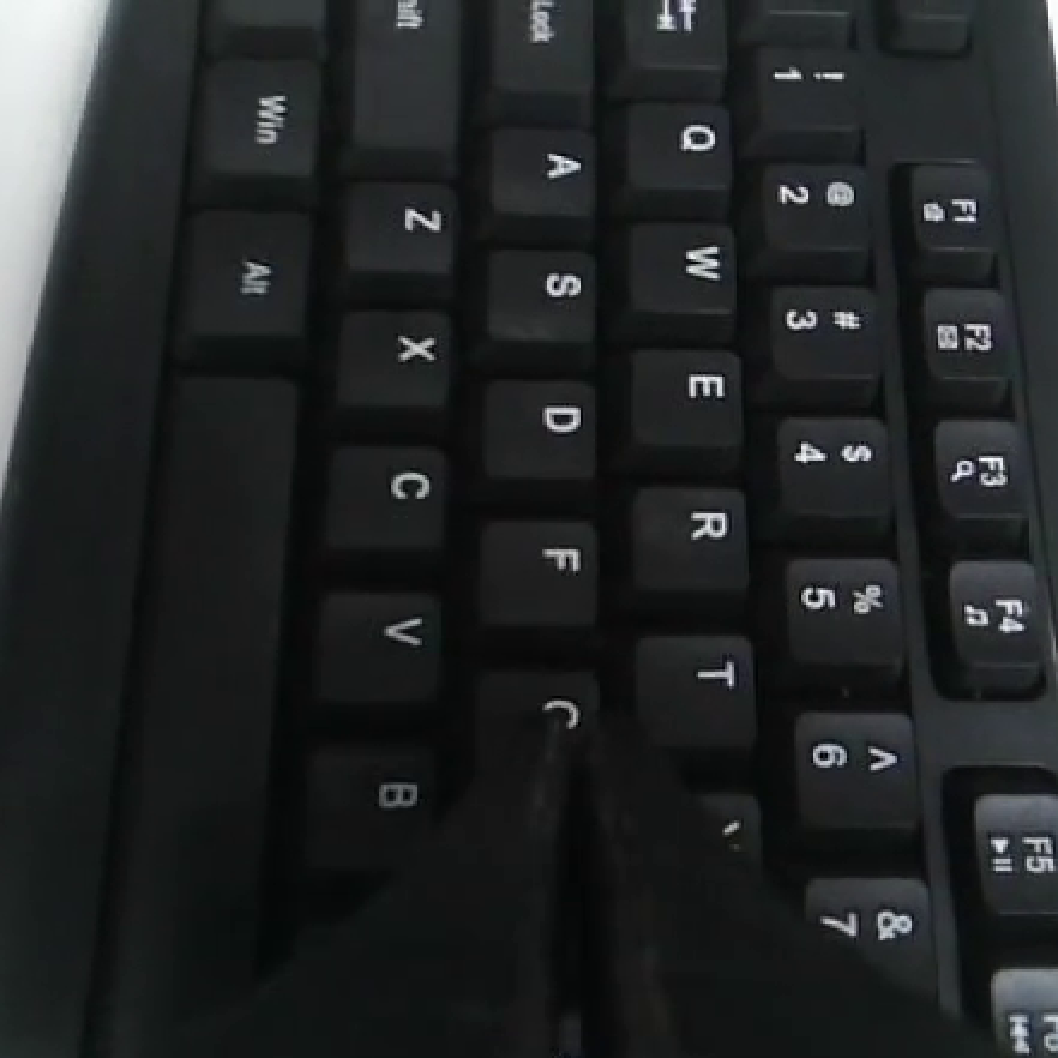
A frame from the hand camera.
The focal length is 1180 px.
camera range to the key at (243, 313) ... 15.4 centimetres.
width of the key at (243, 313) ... 1.6 centimetres.
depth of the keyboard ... 15.6 centimetres.
